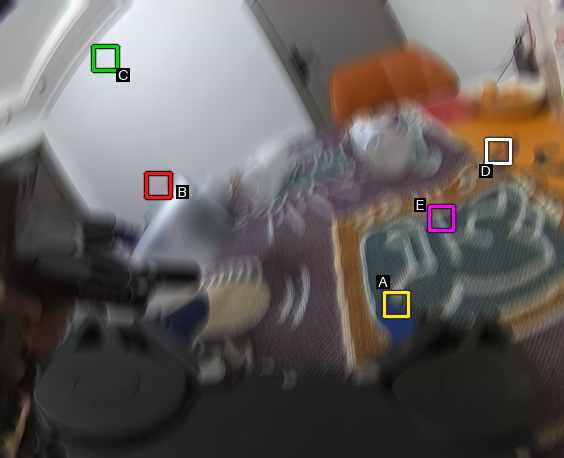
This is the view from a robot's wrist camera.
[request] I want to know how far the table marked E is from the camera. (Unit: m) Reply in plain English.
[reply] From the look of it, the table marked E is 0.206m from the camera.
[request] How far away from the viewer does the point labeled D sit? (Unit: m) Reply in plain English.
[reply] The camera sees the point labeled D at a depth of 0.249m.
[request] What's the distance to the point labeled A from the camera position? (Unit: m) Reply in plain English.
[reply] Relative to the camera, the point labeled A sits at a depth of 0.108m.
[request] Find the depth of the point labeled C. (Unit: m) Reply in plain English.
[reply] Along the camera's viewing axis, the point labeled C is 1.480m out.
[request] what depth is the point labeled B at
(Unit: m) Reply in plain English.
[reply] The camera is separated from the point labeled B by 2.154m.
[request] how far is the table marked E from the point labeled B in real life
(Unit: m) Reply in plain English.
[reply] As the crow flies, the point labeled B to the table marked E is 2.396m.
